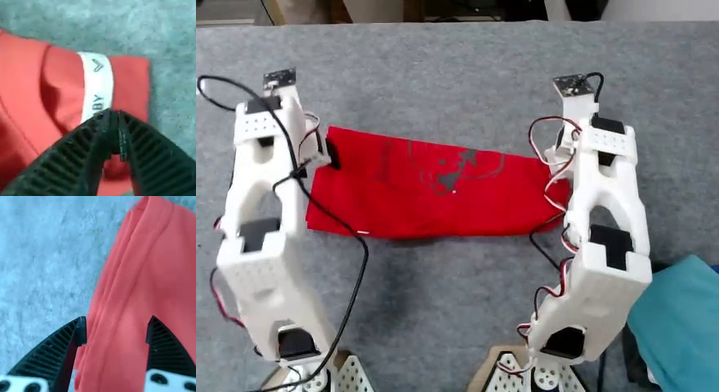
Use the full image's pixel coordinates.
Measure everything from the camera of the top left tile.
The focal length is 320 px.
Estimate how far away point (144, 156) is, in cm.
10.4
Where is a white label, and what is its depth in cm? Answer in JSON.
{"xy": [96, 90], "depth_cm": 12.7}
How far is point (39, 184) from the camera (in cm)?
9.2
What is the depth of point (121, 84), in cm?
13.0
